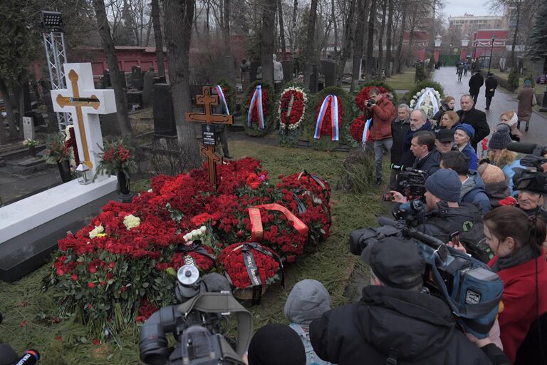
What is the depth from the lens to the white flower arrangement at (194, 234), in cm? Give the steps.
Edge pixels: (183, 239), (206, 229)
Physical size parallel to the image plane ~ 26.5 cm
Size in pixels = sqrt((206 - 183)**2 + (239 - 229)**2) = 25 px
Focal length ~ 380 px
Distance from the camera = focal length * physical size / size in pixels = 380 * 26.5 / 25 = 402.8 cm
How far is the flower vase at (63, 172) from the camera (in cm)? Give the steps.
Edge pixels: (61, 160), (68, 181)
Physical size parallel to the image plane ~ 38.1 cm
Size in pixels = sqrt((68 - 61)**2 + (181 - 160)**2) = 22 px
Distance from the camera = focal length * physical size / size in pixels = 380 * 38.1 / 22 = 658.1 cm
